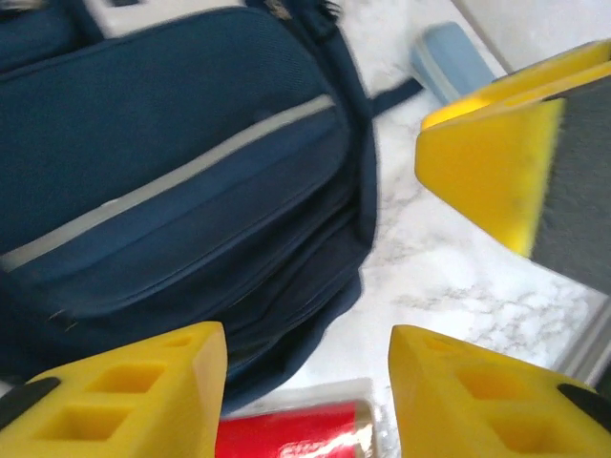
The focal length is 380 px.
gripper needs to line up with the grey-blue pencil case at [453, 62] — move left or right?
Answer:
right
Direction check: does moving the grey-blue pencil case at [453, 62] to the flat red box at [297, 434] mean going left or right in the image?
Answer:
left
Destination is the grey-blue pencil case at [453, 62]. Moving the flat red box at [297, 434] there: closer to the camera or farther from the camera?
Answer:
farther
As the frame is displayed, does the flat red box at [297, 434] sit down or up from the grey-blue pencil case at [453, 62]?
Answer:
down
